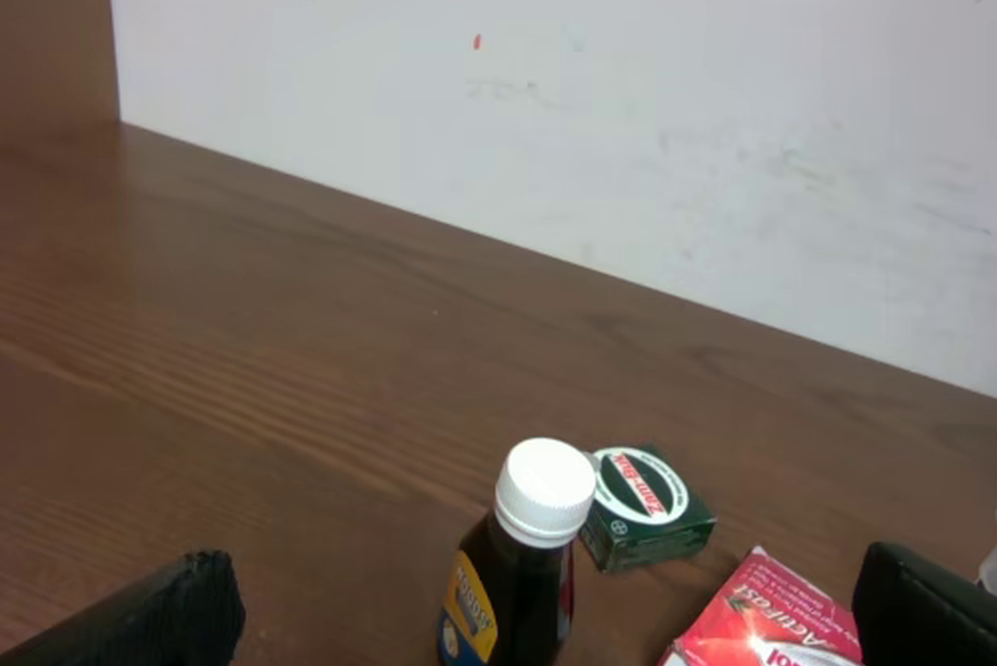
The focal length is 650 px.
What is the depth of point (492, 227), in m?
0.62
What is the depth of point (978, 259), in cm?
53.6
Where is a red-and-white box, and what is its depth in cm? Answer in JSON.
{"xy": [764, 655], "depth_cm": 25.5}
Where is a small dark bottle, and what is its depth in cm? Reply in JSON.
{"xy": [508, 599], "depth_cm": 20.8}
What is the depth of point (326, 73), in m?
0.59
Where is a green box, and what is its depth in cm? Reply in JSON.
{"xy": [650, 525], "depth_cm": 31.4}
